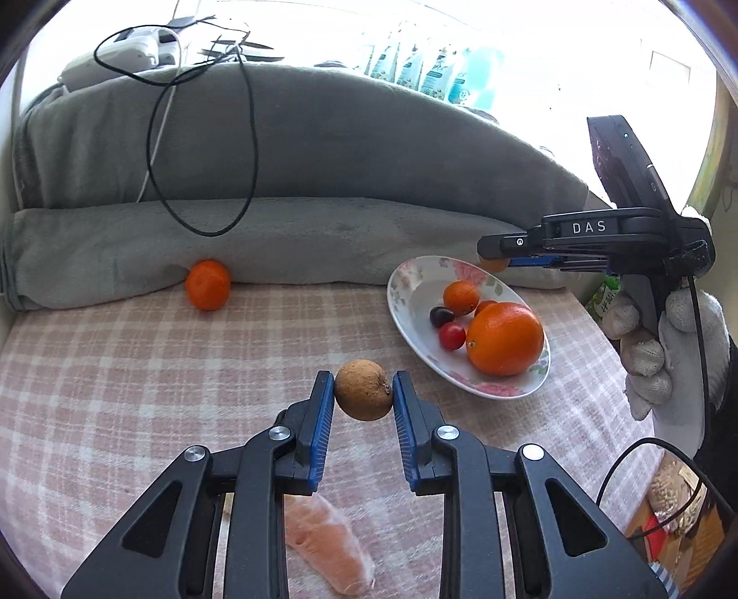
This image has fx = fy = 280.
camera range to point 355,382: 4.4 inches
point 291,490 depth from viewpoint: 2.6 inches
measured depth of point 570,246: 5.1 inches
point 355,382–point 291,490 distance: 2.1 inches
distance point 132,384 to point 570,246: 11.9 inches
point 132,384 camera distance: 6.0 inches
